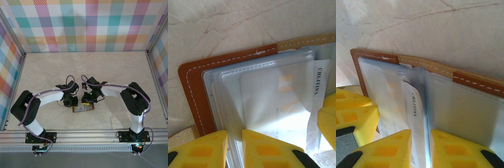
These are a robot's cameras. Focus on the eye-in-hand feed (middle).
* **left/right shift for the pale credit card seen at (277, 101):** Right by 2.7 cm.
